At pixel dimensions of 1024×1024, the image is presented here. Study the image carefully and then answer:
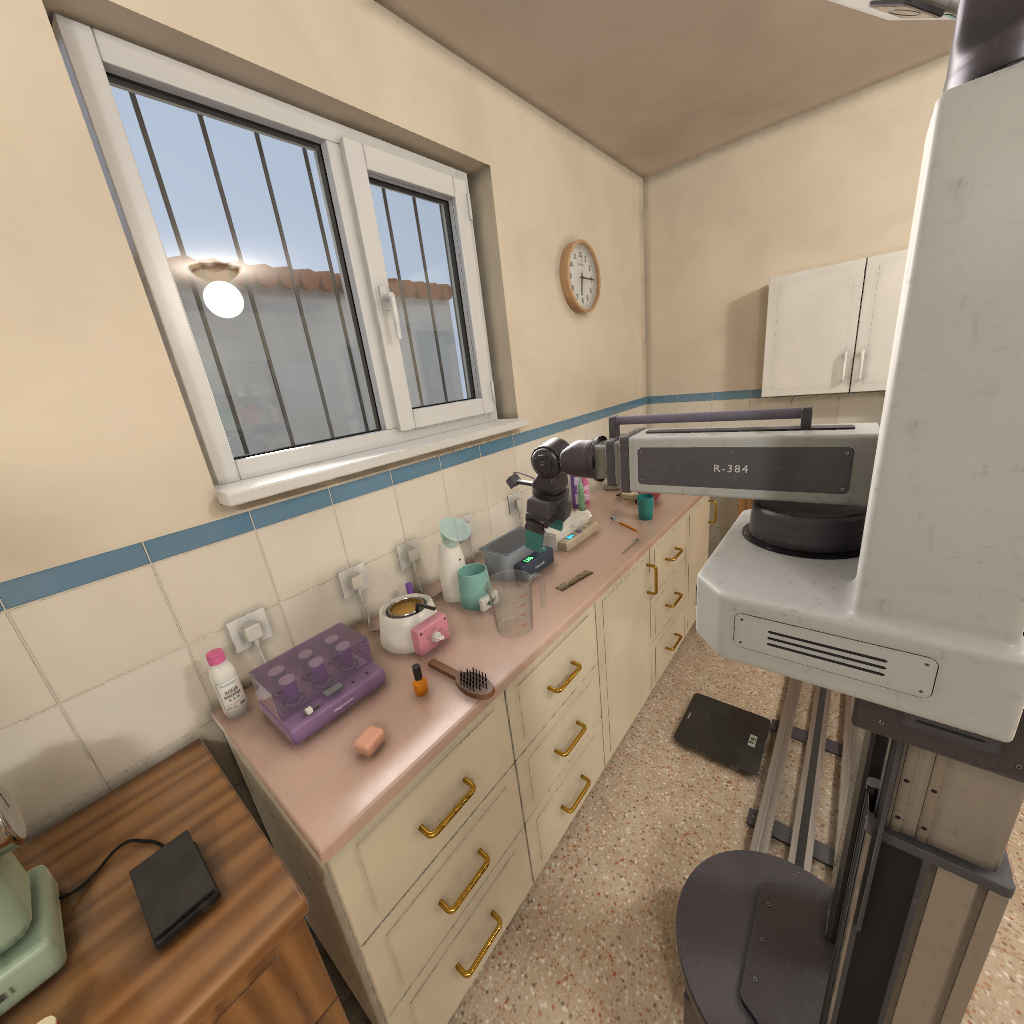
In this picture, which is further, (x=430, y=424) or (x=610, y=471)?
(x=430, y=424)

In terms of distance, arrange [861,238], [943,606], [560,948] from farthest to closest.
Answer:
[861,238] → [560,948] → [943,606]

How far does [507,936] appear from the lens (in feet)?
3.79

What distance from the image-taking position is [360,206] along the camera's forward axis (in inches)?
45.97

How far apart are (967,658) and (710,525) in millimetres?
2497

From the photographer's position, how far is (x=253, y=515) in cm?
98.7

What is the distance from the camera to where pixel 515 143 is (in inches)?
60.04

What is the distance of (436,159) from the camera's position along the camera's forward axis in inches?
53.56

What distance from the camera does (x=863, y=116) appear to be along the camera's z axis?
175.3 centimetres

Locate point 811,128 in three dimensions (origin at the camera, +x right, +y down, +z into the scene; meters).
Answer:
(1.348, -1.726, 1.859)

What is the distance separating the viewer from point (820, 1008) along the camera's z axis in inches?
31.40

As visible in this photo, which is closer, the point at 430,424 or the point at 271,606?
the point at 271,606

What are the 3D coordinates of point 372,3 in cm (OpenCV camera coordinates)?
(-36.2, -131.8, 107.1)

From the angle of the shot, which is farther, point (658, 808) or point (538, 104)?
point (538, 104)

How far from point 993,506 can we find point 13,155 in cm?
135.7

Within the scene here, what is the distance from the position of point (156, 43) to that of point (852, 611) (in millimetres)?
1520

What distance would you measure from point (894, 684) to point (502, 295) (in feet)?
5.21

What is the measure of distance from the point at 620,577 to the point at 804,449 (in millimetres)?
931

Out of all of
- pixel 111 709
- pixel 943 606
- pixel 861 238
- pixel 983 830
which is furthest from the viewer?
pixel 861 238

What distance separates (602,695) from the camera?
1407mm

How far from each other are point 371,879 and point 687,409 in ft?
8.55

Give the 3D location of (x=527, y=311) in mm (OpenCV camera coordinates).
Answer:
(63, -817, 1683)

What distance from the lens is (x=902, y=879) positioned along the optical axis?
0.52 meters
